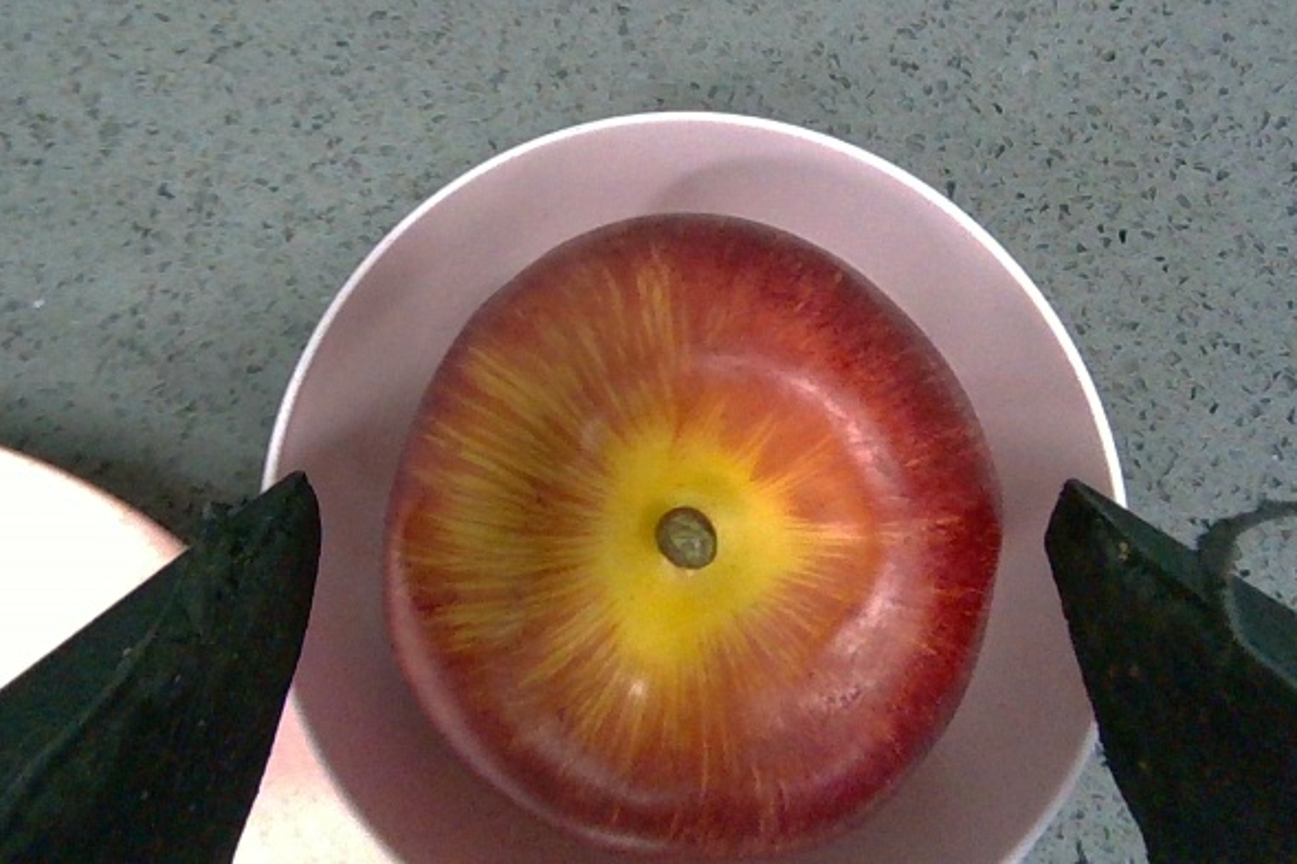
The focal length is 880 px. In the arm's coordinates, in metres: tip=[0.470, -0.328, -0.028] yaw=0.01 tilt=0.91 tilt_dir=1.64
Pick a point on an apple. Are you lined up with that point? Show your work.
Apple: at (693, 535)
Spot straight below the gripper: (680, 508)
Gap right in the image: about 0.000 m
Gap up in the image: about -0.005 m
Image right, in the arm's axes = (cos(yaw), sin(yaw)) = (cos(0.01), sin(0.01)) = (1.000, 0.010)
Image up, in the arm's axes = (-sin(yaw), cos(yaw)) = (-0.010, 1.000)
Move = gap right * image right + gap up * image up = 0.000 * (1.000, 0.010) + (-0.005) * (-0.010, 1.000) = (0.000, -0.005) m
Target = tip + move = (0.470, -0.328) + (0.000, -0.005) = (0.470, -0.333) m
Length of the move = sqrt(0.000^2 + (-0.005)^2) = 0.005 m
Lined up (within 0.02 m)? 0.005 < 0.02, so yes
